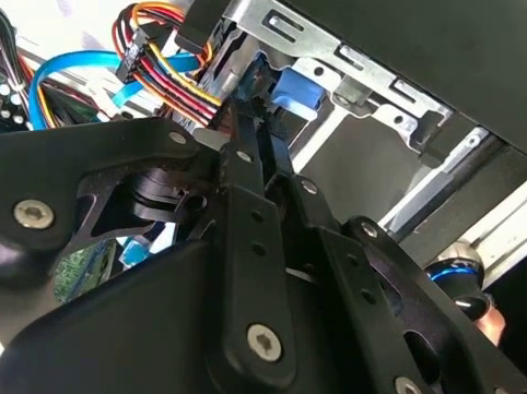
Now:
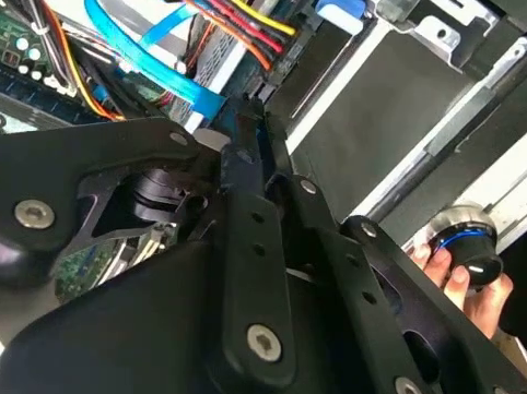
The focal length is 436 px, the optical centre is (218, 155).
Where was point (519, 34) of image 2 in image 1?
[473, 125]
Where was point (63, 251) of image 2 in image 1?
on the gripper
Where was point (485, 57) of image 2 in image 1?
[442, 144]
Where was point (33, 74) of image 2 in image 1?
[15, 118]
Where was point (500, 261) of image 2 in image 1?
[487, 298]
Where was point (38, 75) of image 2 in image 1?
[20, 119]
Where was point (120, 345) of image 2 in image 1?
on the gripper
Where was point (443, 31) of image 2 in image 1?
[400, 117]
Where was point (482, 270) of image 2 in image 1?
[469, 305]
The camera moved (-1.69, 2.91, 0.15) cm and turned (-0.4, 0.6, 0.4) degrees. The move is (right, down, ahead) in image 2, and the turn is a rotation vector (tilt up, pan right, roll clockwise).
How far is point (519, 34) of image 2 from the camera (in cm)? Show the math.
In image 1: (473, 125)
Lens distortion: small
Corrected for the turn = (473, 125) rotated by (0.4, -0.6, -0.4) degrees = (467, 120)
Shift in y = 120 - 34 = 86 px
Pixels from centre = 120 - 155 = -35 px
Depth = (focal length * move down - pixels from centre * move ahead) / shift = (436 * 2.91 - (-35) * 0.15) / 86 = (1268.76 - (-5.25)) / 86 = 1274.01 / 86 = 14.8 cm
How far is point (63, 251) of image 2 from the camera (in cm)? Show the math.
In image 1: it moves with the camera, so can't triangulate
Depth by eye ≈ 6.9 cm
